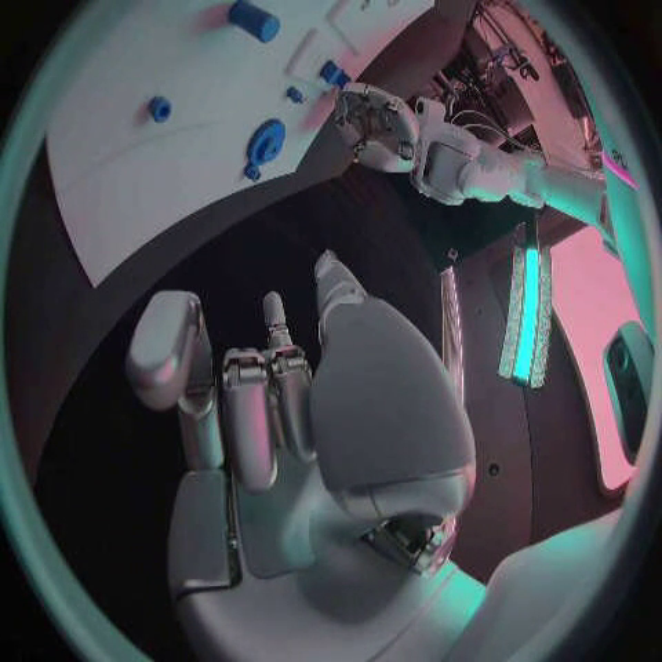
How far away from the viewer does pixel 484,316 sit?
A: 1.66 metres
B: 3.15 metres
A
which is nearer, pixel 207,229 or pixel 432,236
A: pixel 432,236
B: pixel 207,229
B
How far are pixel 207,229 and pixel 443,255 from each other?
A: 5.07 metres
B: 2.77 metres
C: 1.51 metres
B
